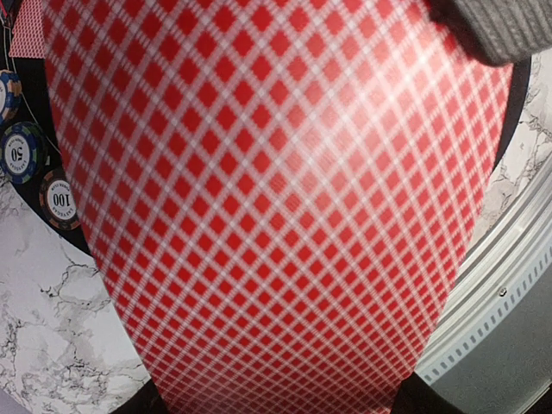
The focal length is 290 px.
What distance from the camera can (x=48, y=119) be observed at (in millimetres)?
147

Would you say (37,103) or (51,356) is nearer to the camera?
(37,103)

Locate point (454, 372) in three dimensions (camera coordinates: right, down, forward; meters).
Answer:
(0.202, 0.186, 0.263)

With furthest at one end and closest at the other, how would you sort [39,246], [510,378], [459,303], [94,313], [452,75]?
[510,378], [459,303], [94,313], [39,246], [452,75]

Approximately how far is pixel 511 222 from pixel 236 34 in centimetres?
28.8

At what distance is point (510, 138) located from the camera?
18.7 cm

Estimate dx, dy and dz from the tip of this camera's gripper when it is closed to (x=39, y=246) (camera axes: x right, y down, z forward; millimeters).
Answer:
(-191, -27, 80)

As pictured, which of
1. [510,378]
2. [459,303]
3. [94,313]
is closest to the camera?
[94,313]

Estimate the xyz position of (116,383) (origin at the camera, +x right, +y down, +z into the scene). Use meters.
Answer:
(-0.160, 0.164, 0.217)

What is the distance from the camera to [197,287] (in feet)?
0.150

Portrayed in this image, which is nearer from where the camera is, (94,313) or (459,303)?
(94,313)

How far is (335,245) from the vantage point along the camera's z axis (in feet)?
0.144

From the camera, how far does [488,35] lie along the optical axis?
2.4cm

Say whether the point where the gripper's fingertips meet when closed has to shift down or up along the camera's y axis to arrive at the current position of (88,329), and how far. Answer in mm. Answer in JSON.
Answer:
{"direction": "down", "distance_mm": 46}

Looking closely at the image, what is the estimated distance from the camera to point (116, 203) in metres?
0.039

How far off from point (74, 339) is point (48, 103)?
19.8 cm

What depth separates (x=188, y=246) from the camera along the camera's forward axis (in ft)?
0.139

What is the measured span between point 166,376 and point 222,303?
2.7cm

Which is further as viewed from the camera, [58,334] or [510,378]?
[510,378]

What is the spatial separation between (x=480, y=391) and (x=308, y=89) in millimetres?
463

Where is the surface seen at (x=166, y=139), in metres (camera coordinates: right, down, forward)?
(-0.015, -0.010, 0.036)

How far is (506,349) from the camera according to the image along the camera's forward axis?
271mm

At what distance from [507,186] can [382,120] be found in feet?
0.809

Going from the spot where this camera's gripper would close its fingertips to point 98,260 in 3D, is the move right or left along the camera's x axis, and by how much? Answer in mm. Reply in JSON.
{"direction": "left", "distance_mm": 33}

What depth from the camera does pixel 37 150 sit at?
5.46 inches

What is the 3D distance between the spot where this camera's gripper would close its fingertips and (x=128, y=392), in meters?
0.233

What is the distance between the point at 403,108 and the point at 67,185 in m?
0.185
